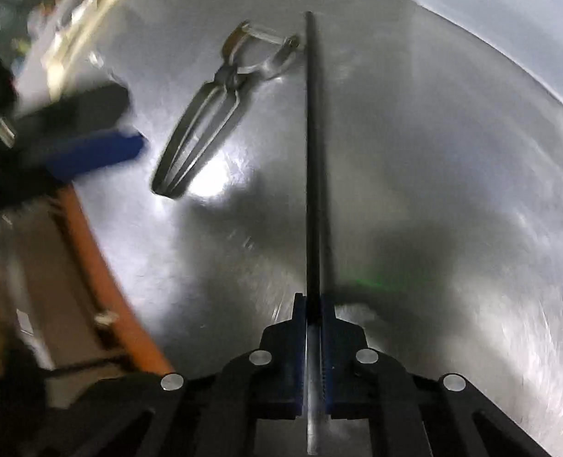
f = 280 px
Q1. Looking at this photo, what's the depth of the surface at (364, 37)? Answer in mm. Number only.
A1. 121

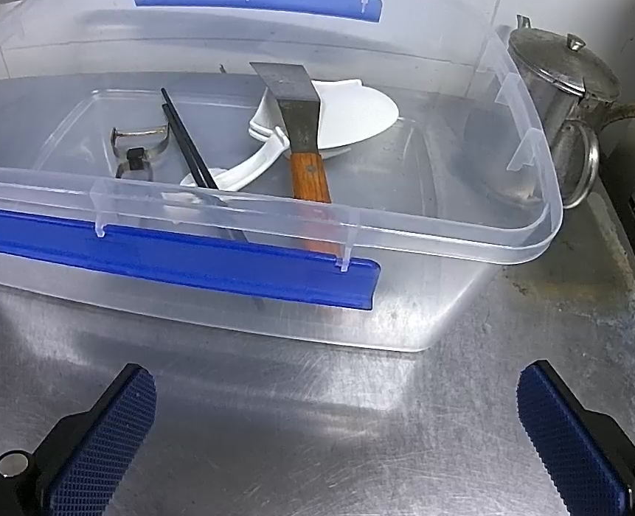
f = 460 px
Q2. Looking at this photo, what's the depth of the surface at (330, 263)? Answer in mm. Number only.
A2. 176

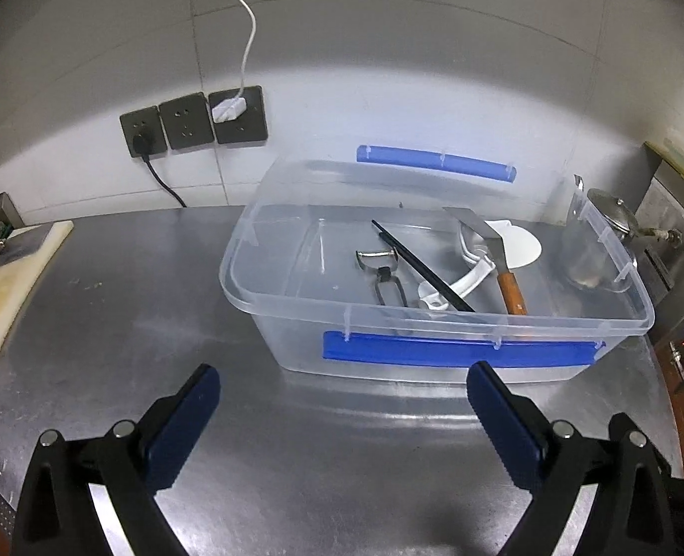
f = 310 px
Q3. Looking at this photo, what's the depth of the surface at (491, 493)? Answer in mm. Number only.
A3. 214

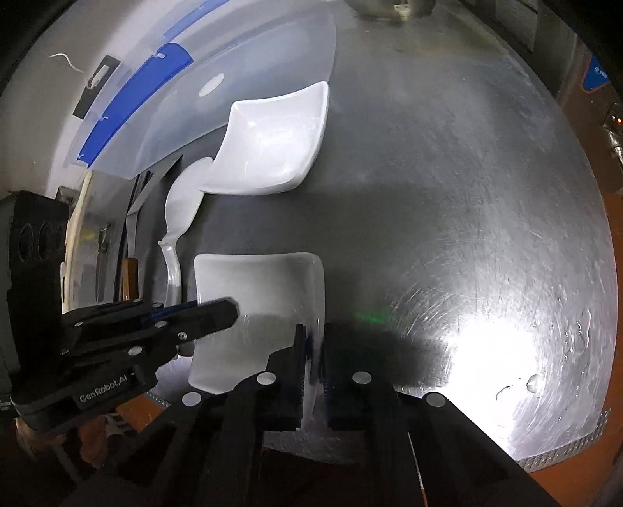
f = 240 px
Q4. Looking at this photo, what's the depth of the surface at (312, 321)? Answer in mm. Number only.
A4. 115

